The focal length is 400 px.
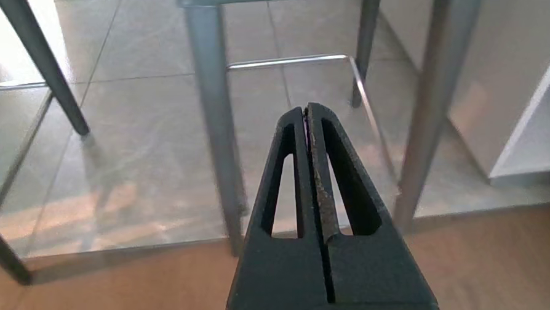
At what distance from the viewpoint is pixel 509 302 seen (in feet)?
2.396

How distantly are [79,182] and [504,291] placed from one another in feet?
3.043

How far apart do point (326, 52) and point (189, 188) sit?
2.200 feet

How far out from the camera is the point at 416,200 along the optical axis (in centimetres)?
74.6

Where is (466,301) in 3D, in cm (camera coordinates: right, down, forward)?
(34.9, 26.6, 73.5)

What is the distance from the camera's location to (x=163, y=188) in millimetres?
924

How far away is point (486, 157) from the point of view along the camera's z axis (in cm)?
79.6

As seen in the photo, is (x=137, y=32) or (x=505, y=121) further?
(x=137, y=32)

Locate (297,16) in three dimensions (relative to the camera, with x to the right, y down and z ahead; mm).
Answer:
(85, -520, 1462)

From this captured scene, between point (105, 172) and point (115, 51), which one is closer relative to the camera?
point (105, 172)

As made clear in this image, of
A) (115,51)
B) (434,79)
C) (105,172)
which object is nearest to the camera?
(434,79)

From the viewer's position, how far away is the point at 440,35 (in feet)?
1.684

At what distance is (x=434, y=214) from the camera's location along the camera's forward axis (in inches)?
33.72

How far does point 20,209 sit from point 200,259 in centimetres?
43.7

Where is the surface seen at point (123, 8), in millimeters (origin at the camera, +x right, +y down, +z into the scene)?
(-593, -573, 1524)

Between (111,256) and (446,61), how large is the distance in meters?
0.710

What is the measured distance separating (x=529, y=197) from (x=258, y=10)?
1098 millimetres

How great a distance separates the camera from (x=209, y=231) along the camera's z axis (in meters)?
0.845

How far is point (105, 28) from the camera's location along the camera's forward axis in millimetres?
1421

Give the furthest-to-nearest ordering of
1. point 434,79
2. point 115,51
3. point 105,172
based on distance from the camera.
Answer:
point 115,51
point 105,172
point 434,79

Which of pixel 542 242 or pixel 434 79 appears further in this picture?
pixel 542 242

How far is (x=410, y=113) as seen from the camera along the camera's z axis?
3.552ft

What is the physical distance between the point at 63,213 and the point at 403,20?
1.020m
